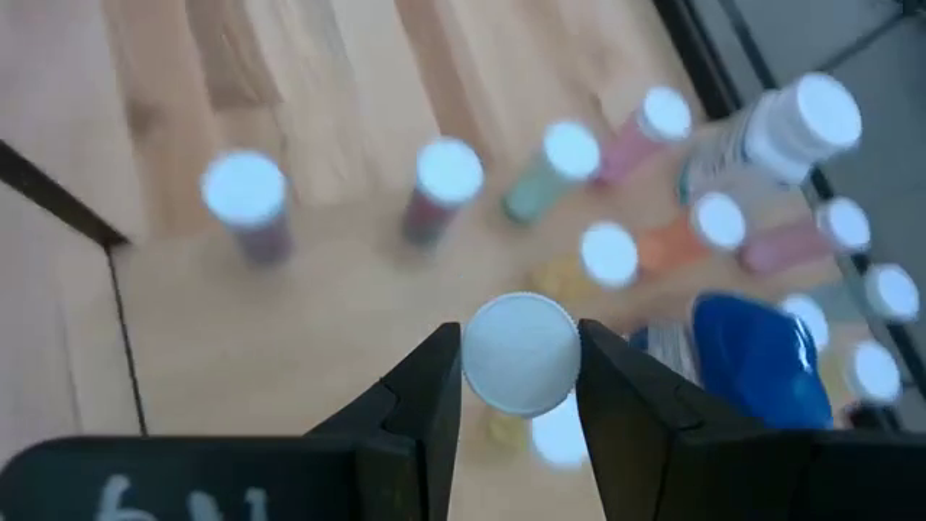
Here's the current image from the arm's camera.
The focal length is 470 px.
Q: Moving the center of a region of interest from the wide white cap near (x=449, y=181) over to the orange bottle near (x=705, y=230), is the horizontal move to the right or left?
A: right
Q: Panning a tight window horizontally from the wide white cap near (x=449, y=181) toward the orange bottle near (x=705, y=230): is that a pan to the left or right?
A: right
